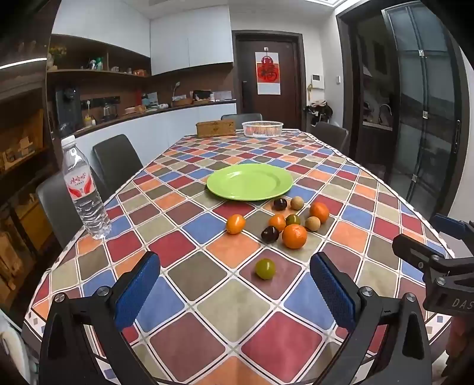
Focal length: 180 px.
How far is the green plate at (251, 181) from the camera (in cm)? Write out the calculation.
Real span ≈ 21.7 cm
Edges: (207, 182), (292, 182)
Span in pixels = 292 - 207 = 85 px
Distance from the camera = focal length * real span / span in pixels = 180 * 21.7 / 85 = 46.0 cm
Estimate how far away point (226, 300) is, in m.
0.205
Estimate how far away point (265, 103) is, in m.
2.331
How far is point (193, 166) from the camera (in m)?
0.639
